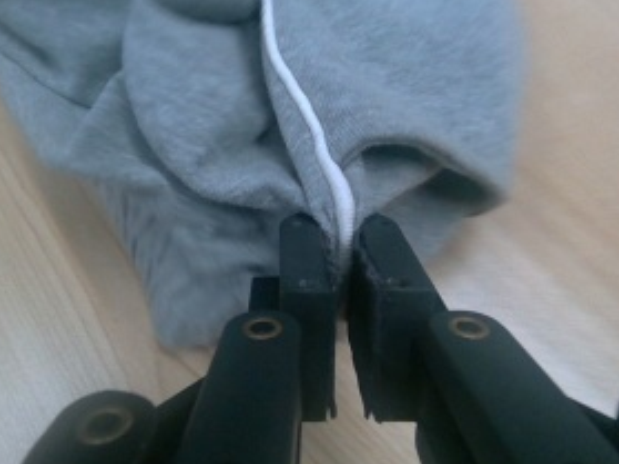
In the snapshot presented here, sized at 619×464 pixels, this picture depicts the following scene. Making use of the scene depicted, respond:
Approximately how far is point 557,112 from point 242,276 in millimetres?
130

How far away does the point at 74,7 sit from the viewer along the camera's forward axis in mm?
165

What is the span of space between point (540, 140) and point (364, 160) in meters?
0.096

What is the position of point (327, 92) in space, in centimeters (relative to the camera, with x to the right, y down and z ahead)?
(0.4, -3.0, 10.3)

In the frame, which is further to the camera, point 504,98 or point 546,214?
point 546,214

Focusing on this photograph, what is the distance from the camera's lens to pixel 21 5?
16.5cm

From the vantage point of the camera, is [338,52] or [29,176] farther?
[29,176]

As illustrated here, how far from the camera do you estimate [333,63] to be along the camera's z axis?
0.109 meters

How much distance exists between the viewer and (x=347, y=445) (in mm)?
138

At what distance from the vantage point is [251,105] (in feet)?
0.396

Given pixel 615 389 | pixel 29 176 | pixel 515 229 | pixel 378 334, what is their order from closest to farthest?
pixel 378 334 → pixel 615 389 → pixel 515 229 → pixel 29 176

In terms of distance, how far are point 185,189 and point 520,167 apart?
0.114 metres

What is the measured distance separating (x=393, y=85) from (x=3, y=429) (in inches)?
6.00

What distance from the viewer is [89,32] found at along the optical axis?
16.4 cm

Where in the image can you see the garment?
(267, 101)

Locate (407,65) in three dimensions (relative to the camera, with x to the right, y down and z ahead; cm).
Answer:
(2.3, -4.0, 11.6)

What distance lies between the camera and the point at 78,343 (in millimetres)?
155

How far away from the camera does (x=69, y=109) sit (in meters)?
0.168
